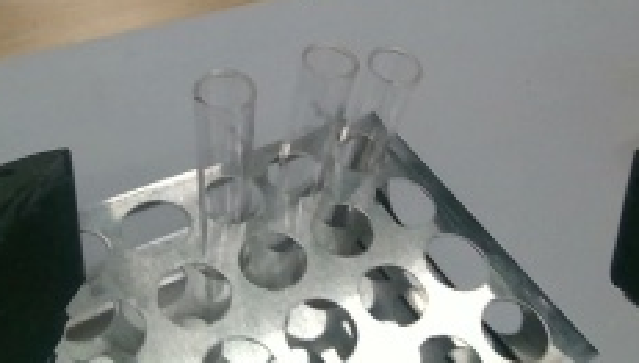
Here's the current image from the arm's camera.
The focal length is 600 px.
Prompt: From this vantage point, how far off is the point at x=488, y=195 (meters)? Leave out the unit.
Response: 0.297

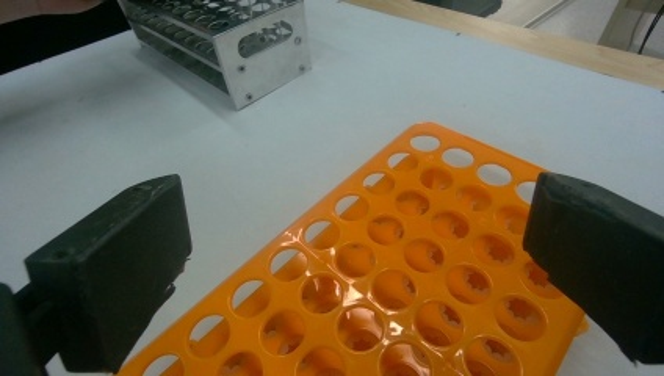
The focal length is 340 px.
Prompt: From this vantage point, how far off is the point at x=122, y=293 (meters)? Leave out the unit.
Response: 0.063

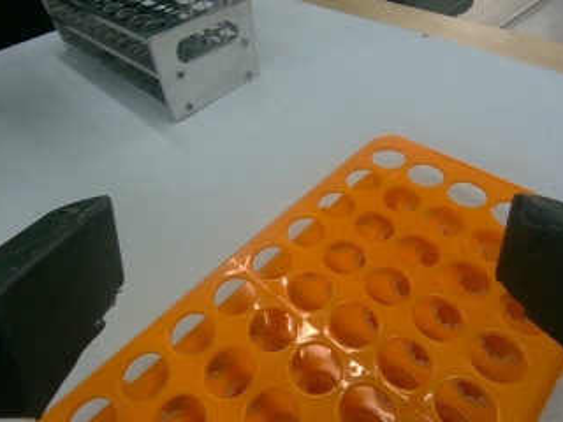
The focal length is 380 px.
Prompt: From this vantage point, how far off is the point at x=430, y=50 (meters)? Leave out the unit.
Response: 0.377

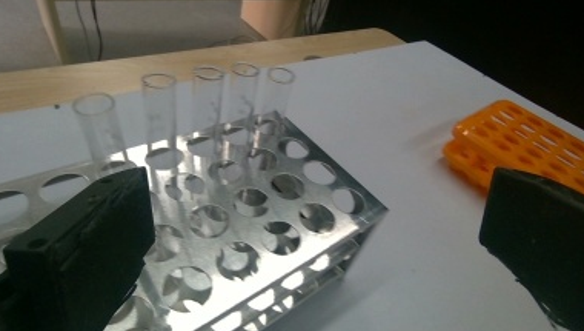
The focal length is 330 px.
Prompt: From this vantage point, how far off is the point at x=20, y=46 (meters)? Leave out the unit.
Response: 1.526

